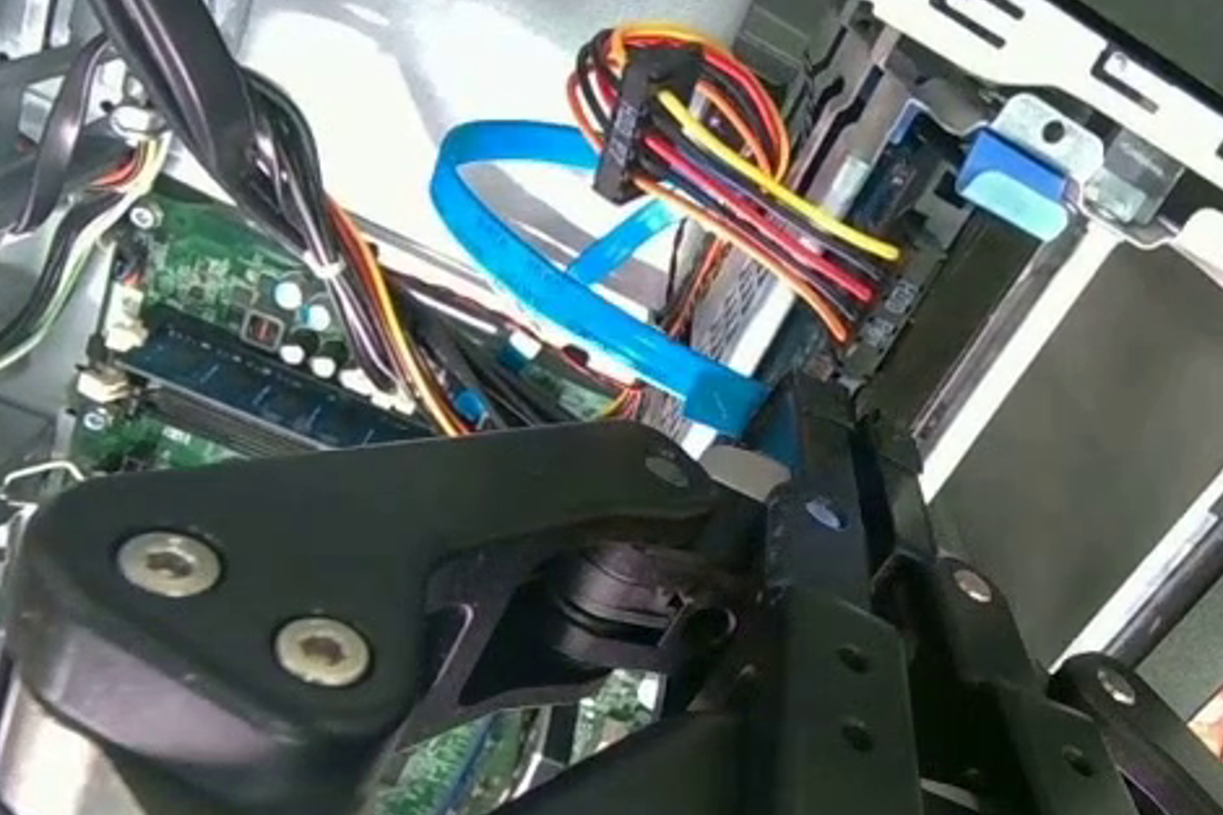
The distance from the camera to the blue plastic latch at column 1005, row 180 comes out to 0.150 m.
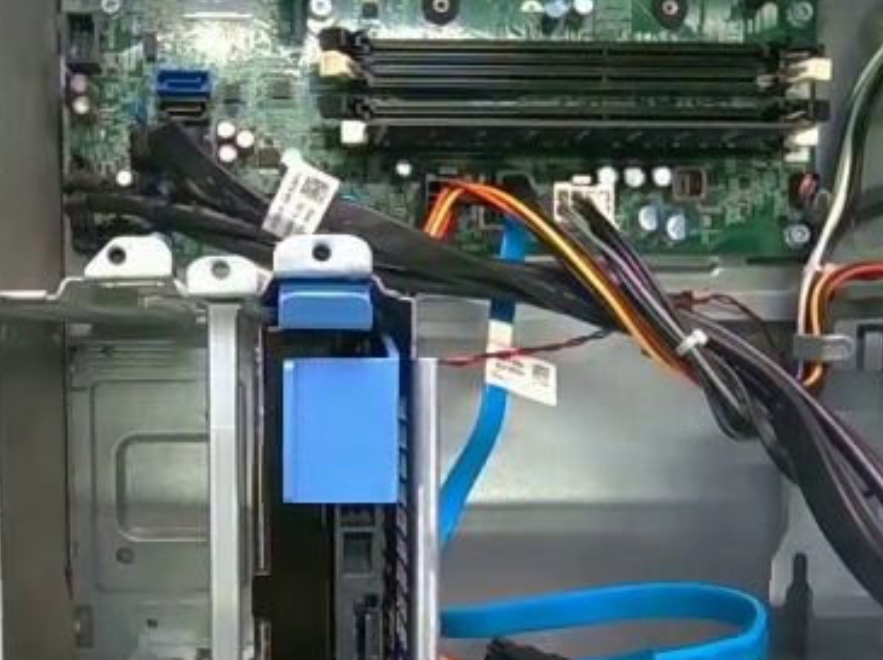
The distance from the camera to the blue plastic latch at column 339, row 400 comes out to 0.173 m.
